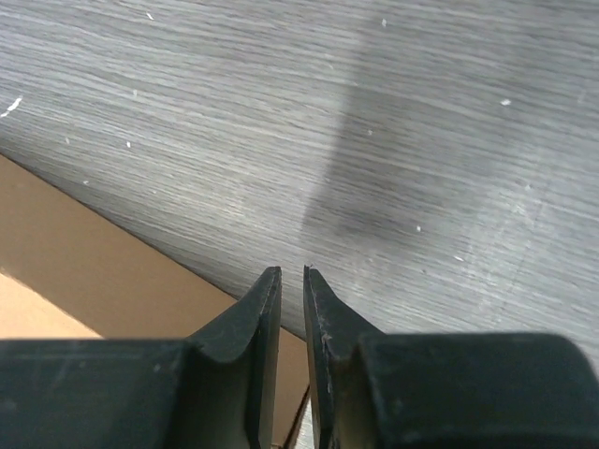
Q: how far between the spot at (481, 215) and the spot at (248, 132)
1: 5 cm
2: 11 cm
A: 2
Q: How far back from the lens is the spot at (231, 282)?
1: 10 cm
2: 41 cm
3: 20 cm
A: 3
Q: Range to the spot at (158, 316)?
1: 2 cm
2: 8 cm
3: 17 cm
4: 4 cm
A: 3
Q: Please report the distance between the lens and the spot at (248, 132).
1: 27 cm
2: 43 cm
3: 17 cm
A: 3
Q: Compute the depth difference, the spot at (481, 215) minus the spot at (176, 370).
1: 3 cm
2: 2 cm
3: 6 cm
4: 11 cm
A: 4
